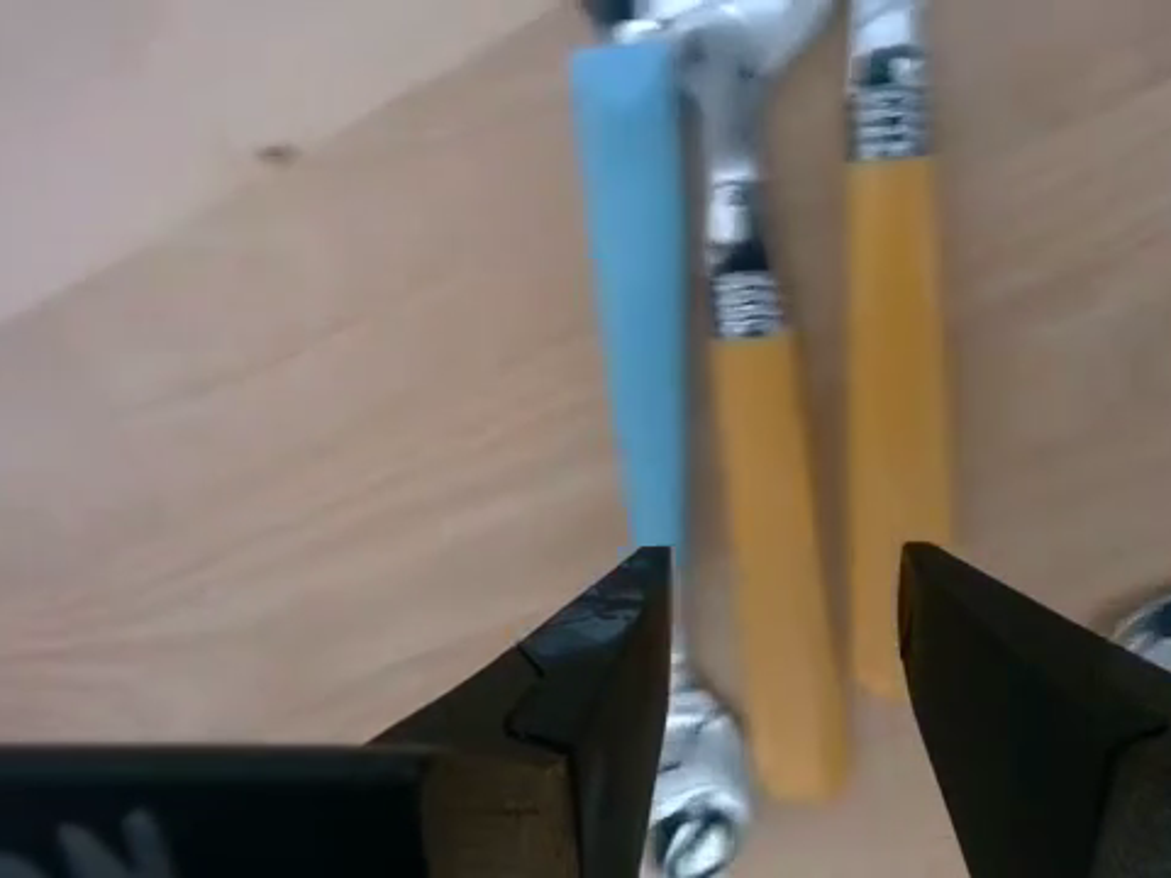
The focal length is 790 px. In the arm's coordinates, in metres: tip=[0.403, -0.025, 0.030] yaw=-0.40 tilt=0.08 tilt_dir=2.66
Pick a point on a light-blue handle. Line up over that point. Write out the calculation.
Light-blue handle: at (630, 291)
Where the gripper would land: (774, 509)
Gap right in the image: about -0.023 m
Gap up in the image: about 0.036 m
Image right, in the arm's axes = (cos(yaw), sin(yaw)) = (cos(-0.40), sin(-0.40)) = (0.921, -0.389)
Image up, in the arm's axes = (-sin(yaw), cos(yaw)) = (0.389, 0.921)
Move = gap right * image right + gap up * image up = -0.023 * (0.921, -0.389) + 0.036 * (0.389, 0.921) = (-0.007, 0.042) m
Target = tip + move = (0.403, -0.025) + (-0.007, 0.042) = (0.396, 0.017) m
Length of the move = sqrt((-0.007)^2 + 0.042^2) = 0.043 m
Lined up before moving (within 0.02 m)? 0.043 >= 0.02, so no
